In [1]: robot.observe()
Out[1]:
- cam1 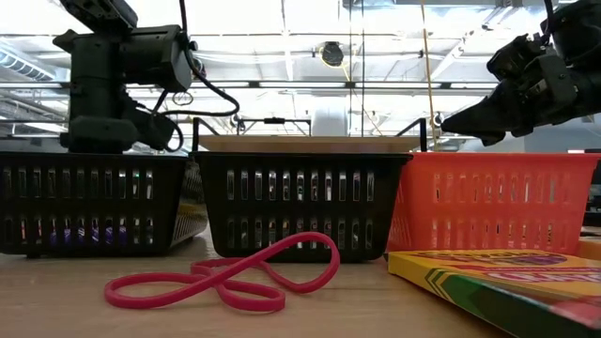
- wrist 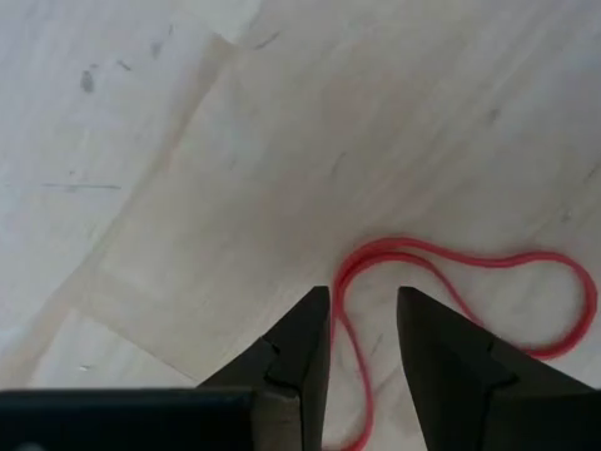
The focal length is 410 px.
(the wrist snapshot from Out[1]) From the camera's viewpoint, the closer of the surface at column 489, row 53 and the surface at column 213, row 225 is the surface at column 489, row 53.
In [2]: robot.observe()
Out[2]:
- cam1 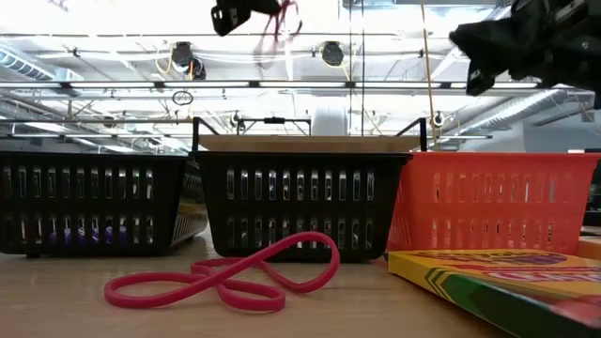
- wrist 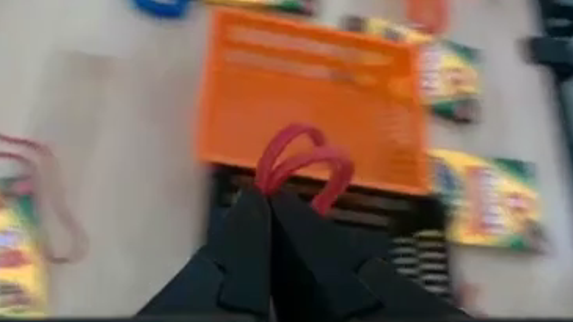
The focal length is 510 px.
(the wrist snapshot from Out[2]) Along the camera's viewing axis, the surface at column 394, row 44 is 375 millimeters out.
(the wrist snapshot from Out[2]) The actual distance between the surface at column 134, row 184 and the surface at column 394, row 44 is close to 210 millimeters.
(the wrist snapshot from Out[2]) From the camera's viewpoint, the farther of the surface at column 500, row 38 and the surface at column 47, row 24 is the surface at column 500, row 38.
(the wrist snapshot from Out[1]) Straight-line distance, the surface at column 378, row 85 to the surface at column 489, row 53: 29 millimeters.
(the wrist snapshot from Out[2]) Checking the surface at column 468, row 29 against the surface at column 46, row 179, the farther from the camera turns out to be the surface at column 468, row 29.
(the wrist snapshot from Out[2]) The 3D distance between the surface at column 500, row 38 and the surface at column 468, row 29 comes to 31 millimeters.
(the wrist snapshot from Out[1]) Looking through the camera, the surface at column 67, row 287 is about 133 millimeters away.
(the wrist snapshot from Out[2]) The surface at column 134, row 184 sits 342 millimeters from the camera.
